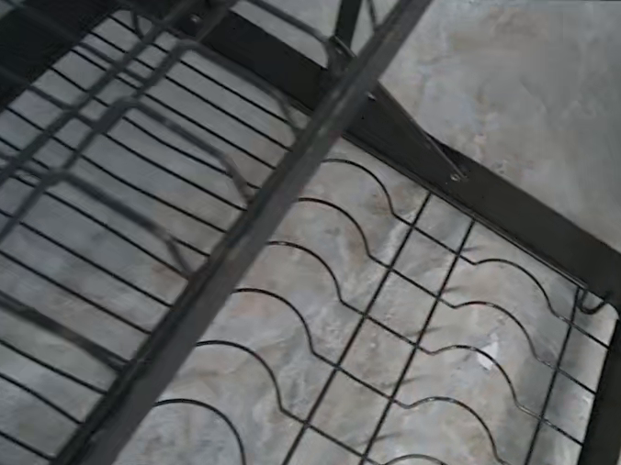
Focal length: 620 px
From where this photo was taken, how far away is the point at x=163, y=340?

13.8 cm.

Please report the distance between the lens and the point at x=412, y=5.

19.6 cm.

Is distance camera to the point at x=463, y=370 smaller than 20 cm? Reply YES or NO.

NO.

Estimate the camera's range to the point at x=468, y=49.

52.0 cm.

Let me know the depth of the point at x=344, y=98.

17.5 cm.

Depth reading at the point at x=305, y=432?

35.9 cm.

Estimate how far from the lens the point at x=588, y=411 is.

38.3 cm.

